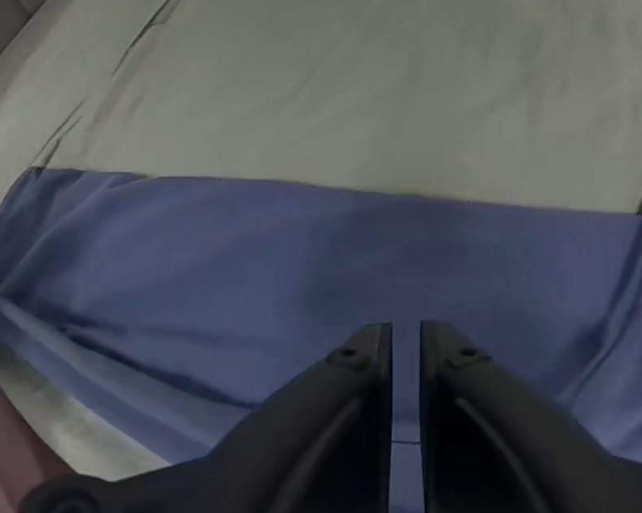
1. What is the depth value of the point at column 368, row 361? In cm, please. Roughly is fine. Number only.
9
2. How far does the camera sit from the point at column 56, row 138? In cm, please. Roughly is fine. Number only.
41
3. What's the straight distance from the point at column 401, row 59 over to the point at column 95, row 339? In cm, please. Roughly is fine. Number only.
26
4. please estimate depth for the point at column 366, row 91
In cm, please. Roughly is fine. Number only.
27
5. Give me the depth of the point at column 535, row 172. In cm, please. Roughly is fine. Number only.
21
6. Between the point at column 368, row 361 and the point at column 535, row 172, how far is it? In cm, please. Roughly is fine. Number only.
16
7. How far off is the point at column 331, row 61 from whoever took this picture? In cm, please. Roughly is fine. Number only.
30
